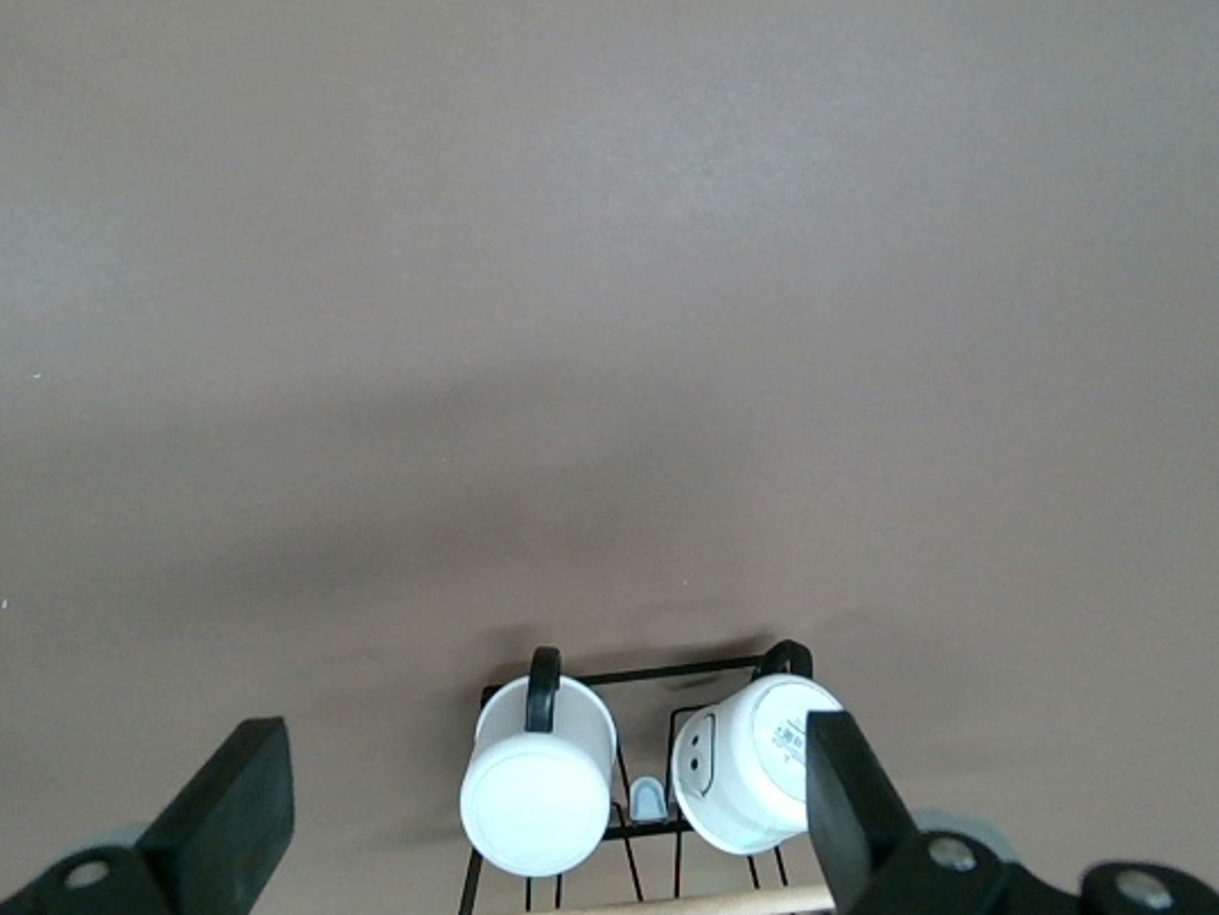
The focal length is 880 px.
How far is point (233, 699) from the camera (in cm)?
64.7
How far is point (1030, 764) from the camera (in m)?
0.66
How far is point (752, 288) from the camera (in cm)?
59.2
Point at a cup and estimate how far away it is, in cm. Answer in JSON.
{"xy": [540, 769], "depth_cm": 50.2}
